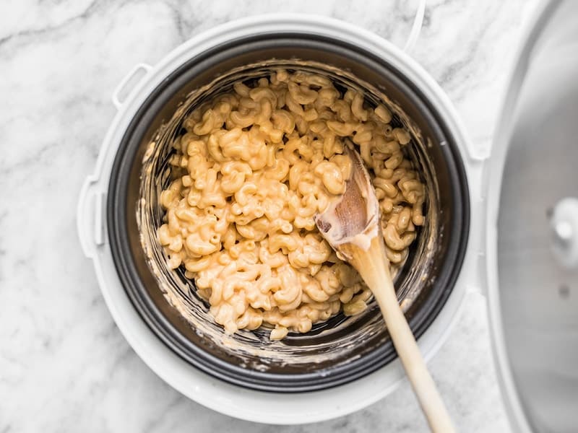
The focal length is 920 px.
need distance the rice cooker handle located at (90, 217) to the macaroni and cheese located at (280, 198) 121 mm
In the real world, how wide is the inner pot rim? 197 mm
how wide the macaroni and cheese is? 158 mm
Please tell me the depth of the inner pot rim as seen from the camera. 518 mm
